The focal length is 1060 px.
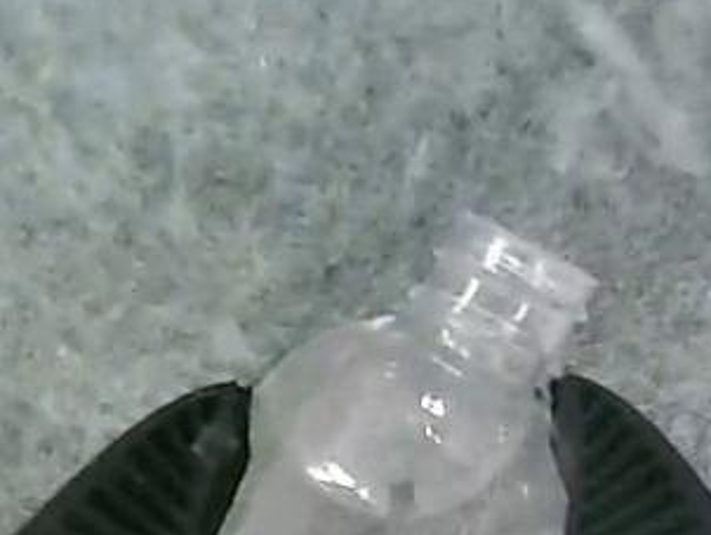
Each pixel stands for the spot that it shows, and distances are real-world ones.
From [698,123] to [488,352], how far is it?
4.1 centimetres

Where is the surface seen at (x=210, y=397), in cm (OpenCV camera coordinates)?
(-1.8, 1.6, 13.2)

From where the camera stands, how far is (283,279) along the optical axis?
5.27 inches

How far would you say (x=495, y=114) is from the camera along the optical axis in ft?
0.426

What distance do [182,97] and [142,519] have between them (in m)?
0.049

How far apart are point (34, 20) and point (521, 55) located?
0.057m

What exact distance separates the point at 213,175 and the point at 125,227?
0.040 feet

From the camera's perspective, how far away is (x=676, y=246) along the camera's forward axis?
0.138 metres

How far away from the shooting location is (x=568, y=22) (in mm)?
129

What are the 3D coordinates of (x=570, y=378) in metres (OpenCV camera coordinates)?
(0.027, 0.014, 0.130)

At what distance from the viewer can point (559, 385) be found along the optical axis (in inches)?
5.08

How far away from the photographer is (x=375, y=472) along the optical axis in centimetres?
13.2

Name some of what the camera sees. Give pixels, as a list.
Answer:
- clear bottle [394,484]

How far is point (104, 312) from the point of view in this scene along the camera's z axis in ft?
0.438

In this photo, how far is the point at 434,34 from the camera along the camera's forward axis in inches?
4.95
